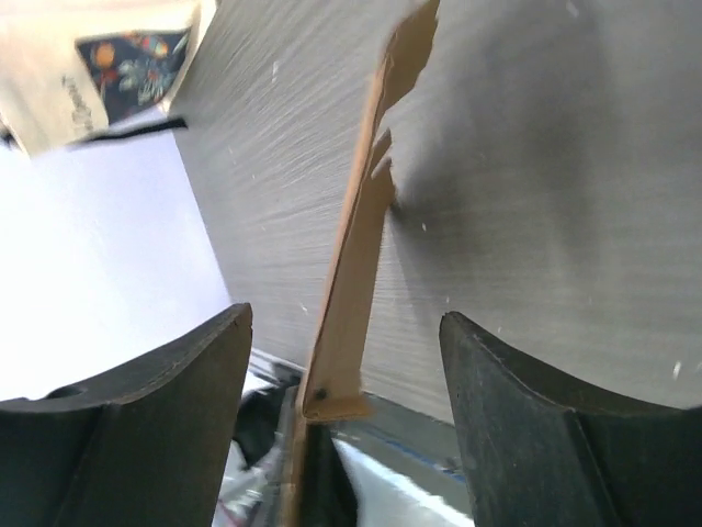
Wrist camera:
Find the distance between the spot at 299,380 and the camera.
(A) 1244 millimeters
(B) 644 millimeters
B
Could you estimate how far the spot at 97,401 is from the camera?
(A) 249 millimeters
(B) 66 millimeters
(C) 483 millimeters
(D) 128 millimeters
B
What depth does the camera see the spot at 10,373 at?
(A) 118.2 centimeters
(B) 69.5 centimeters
B
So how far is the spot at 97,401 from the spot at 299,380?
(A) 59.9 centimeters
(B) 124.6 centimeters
A
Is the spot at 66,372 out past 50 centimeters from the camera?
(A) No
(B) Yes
B
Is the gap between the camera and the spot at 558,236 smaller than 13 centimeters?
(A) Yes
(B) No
B
